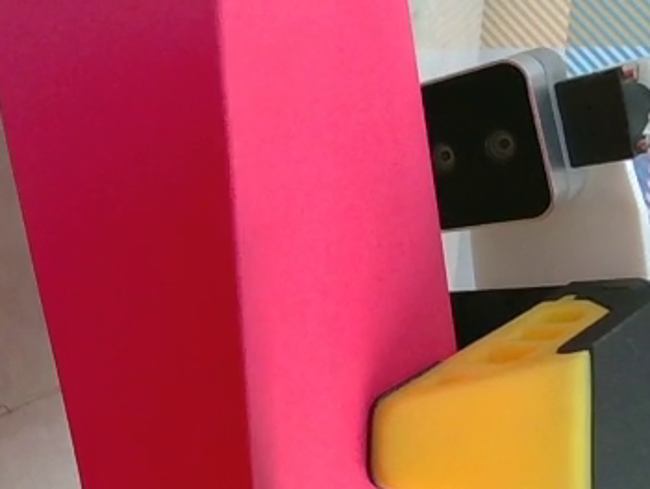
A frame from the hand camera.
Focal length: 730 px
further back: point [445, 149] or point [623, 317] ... Point [445, 149].
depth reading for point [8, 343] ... 157 mm.
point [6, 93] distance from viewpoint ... 150 mm.
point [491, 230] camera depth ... 206 mm.
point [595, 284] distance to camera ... 172 mm.
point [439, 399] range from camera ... 124 mm.
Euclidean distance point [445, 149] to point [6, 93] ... 113 mm.
